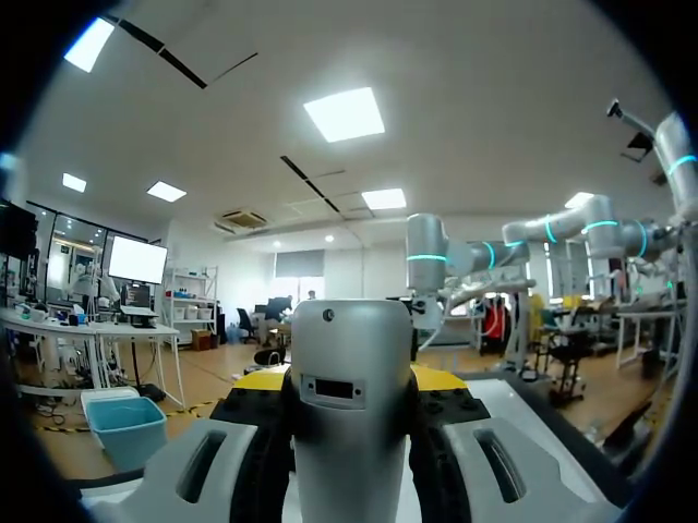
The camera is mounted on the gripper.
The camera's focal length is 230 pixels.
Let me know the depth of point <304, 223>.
4516 mm
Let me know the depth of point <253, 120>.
1684 mm
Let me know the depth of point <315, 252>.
5584 mm
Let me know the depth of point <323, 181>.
2938 mm
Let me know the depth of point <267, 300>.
5794 mm
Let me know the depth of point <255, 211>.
3794 mm
